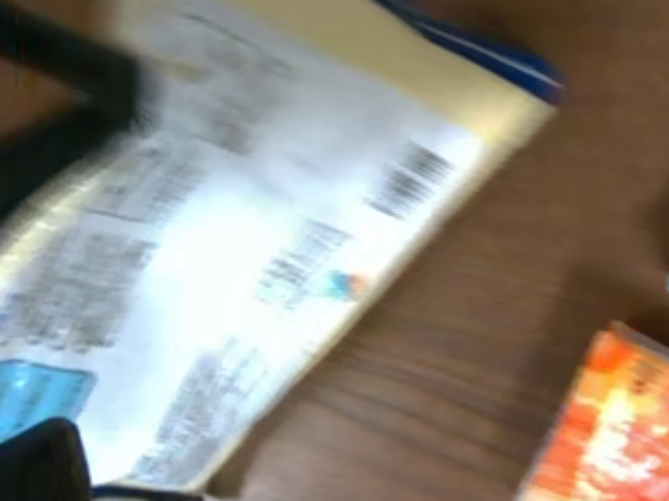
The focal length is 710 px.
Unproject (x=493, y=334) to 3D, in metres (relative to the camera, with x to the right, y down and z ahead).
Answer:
(0.056, 0.029, 0.244)

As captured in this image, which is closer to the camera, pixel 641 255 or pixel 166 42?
pixel 166 42

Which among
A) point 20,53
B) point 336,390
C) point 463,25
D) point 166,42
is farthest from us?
point 336,390

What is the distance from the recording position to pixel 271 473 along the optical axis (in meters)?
0.30

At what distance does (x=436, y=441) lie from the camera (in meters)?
0.26

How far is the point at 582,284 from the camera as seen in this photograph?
226 mm

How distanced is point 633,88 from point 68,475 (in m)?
0.19

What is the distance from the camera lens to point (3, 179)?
0.15m

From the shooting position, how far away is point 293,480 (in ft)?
0.96

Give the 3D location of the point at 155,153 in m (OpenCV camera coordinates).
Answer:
(-0.046, -0.026, 0.191)

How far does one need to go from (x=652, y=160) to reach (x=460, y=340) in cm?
9.0

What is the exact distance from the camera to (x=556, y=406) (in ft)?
0.77

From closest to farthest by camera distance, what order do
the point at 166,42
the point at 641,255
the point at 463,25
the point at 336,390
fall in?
the point at 166,42 → the point at 641,255 → the point at 463,25 → the point at 336,390

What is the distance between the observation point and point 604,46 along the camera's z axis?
8.54 inches

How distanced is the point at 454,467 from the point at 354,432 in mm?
42

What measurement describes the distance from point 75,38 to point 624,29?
16.1cm

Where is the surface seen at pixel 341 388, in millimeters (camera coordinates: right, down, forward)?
(4, 53, 278)

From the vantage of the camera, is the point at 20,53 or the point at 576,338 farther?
the point at 576,338

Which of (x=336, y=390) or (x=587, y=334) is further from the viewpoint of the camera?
(x=336, y=390)

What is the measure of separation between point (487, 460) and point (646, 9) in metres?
0.16

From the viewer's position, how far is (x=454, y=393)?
0.831ft

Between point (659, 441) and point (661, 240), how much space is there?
6.1 centimetres

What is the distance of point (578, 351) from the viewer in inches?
9.01
